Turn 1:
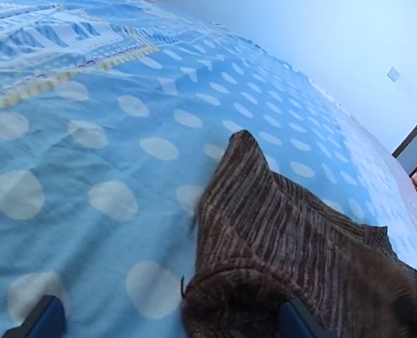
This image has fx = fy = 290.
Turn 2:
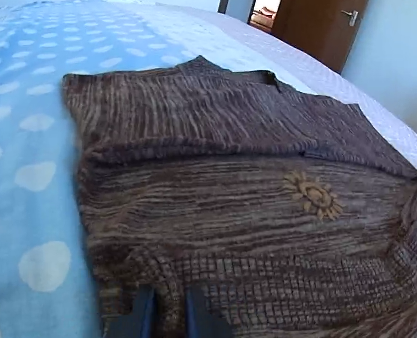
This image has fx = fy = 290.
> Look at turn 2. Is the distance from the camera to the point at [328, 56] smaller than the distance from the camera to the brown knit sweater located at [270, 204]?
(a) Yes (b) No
(b)
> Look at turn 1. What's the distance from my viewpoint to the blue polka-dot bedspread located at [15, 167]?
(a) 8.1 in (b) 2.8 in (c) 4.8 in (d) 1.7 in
(c)
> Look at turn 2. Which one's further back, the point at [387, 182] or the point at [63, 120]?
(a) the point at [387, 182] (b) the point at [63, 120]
(a)
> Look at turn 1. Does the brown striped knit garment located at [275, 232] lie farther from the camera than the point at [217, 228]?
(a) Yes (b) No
(a)
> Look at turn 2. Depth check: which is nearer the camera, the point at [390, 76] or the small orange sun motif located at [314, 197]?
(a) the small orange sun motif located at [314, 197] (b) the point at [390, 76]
(a)
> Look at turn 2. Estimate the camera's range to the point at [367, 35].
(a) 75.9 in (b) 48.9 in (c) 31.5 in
(a)
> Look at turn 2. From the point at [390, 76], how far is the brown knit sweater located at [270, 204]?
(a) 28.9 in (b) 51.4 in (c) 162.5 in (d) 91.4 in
(d)
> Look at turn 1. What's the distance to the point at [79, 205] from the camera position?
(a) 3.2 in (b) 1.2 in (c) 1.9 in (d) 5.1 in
(d)
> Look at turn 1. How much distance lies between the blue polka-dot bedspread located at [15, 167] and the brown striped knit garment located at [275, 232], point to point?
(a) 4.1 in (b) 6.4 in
(b)
